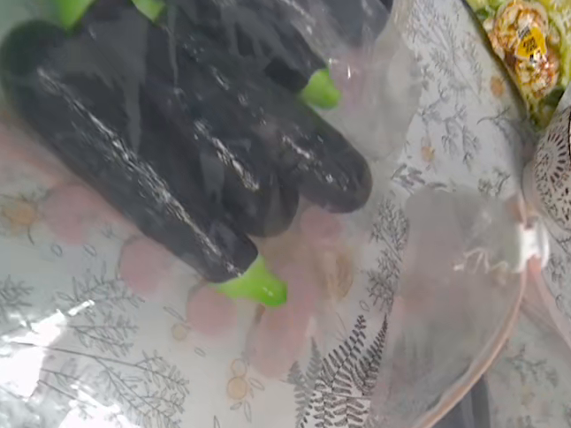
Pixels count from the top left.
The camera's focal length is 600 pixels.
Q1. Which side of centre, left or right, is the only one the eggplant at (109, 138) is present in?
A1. left

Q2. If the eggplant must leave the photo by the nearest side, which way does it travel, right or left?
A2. left

